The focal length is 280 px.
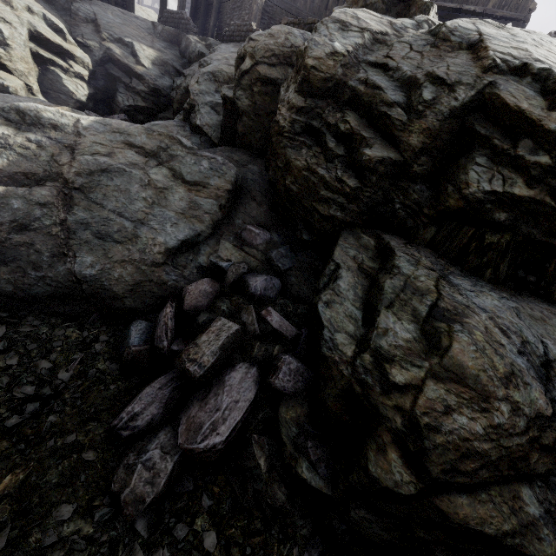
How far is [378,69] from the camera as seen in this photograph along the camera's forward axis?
15.6ft

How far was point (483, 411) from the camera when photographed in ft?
8.71

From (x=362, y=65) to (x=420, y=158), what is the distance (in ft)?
6.73

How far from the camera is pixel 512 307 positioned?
3457mm

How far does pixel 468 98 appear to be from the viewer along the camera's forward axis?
156 inches

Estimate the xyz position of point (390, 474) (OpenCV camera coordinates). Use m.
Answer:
(1.11, 1.94, 2.74)

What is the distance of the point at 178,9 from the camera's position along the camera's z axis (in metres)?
16.1

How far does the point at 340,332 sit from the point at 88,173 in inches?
205

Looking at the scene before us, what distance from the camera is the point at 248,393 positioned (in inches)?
152

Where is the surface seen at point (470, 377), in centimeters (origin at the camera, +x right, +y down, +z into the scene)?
(192, 99, 277)

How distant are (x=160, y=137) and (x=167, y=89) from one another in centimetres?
917

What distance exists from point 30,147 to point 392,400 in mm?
6944

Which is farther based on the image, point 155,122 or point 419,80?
point 155,122

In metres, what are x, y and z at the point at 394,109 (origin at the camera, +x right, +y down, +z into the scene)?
(1.82, -2.63, 4.33)

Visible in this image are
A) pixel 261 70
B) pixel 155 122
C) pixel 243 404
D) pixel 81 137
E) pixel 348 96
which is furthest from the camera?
pixel 155 122

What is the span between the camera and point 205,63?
1078 cm

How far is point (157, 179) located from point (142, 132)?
1022 mm

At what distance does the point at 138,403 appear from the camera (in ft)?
12.6

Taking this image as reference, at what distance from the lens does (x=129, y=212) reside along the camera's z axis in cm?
523

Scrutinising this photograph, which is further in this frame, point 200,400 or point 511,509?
point 200,400

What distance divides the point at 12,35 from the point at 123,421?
13326 mm

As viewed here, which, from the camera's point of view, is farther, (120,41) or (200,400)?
(120,41)

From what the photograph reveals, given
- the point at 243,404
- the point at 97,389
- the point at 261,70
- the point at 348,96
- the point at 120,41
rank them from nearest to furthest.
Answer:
the point at 243,404 → the point at 97,389 → the point at 348,96 → the point at 261,70 → the point at 120,41
